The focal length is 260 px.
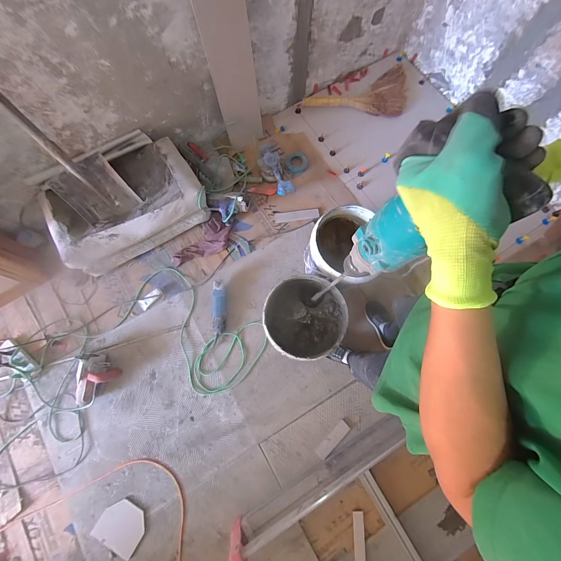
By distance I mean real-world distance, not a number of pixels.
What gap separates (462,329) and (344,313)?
717 millimetres

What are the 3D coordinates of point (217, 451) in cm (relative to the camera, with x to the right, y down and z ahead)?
(-26.5, 71.7, 110.2)

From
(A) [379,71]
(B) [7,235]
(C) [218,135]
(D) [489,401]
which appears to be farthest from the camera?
(A) [379,71]

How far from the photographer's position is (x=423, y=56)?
158.8 centimetres

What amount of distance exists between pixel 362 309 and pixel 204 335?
2.464 ft

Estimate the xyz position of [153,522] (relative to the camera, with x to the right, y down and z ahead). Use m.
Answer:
(-0.497, 0.943, 1.024)

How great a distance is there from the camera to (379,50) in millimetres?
1611

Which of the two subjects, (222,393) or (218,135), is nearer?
(222,393)

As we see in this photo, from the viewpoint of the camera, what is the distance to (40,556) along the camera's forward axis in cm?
94.6

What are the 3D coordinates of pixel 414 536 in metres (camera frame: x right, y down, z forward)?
(0.516, 0.987, 1.012)

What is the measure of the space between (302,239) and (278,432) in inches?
35.40

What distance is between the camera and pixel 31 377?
108.2cm

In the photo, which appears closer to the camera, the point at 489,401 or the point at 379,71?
the point at 489,401

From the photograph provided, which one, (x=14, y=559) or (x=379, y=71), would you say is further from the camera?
(x=379, y=71)

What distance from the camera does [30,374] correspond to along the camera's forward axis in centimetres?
108.4

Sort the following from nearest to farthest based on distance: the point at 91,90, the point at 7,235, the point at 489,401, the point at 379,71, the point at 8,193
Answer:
the point at 489,401 → the point at 91,90 → the point at 8,193 → the point at 7,235 → the point at 379,71

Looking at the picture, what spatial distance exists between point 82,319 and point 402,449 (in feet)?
4.819

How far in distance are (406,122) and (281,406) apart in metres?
1.701

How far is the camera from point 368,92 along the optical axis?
1561 millimetres

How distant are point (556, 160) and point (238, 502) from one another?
134.9 cm

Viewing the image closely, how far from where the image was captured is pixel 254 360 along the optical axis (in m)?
1.209

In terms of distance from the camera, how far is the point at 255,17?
3.457 feet

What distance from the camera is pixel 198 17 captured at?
36.53 inches
